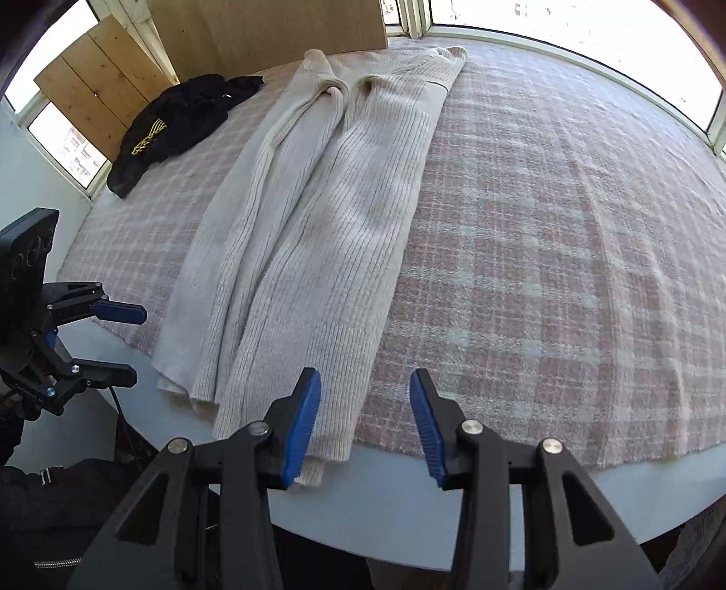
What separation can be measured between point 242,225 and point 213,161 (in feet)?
0.630

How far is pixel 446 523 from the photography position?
136mm

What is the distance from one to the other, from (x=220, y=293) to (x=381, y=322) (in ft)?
0.436

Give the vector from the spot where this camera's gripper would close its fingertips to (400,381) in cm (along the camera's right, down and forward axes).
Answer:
(2.3, 1.2, 4.7)

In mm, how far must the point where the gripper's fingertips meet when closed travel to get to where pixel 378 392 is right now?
52

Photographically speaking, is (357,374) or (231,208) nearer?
(357,374)

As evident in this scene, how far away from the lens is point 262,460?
7.2 centimetres

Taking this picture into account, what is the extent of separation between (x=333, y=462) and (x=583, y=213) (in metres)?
0.288

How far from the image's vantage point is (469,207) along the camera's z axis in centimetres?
21.0

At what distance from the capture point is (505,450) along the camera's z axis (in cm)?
6.8

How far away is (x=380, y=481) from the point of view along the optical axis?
0.156 meters

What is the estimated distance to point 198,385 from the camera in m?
0.186

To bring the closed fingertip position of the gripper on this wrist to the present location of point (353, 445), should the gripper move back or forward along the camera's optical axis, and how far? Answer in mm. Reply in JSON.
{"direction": "forward", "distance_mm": 38}

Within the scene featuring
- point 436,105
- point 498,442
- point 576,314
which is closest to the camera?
point 498,442

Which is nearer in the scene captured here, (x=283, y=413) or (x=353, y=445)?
(x=283, y=413)

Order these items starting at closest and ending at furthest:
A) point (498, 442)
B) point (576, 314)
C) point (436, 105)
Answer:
1. point (498, 442)
2. point (576, 314)
3. point (436, 105)

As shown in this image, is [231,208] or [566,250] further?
[231,208]

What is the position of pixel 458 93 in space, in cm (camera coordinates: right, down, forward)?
(12.8, -28.7, 28.0)

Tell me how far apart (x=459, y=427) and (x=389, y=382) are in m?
0.098

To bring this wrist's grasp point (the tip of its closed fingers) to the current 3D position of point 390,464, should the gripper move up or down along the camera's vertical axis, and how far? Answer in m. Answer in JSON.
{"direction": "down", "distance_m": 0.064}

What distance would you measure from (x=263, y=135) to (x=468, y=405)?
378mm

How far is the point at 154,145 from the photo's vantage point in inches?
14.18

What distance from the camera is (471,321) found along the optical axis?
18.0cm

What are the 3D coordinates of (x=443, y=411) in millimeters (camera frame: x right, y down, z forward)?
(29, 37, 92)

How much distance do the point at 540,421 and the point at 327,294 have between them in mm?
166

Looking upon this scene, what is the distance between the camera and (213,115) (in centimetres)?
37.7

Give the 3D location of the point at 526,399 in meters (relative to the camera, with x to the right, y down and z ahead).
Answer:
(0.107, 0.061, 0.154)
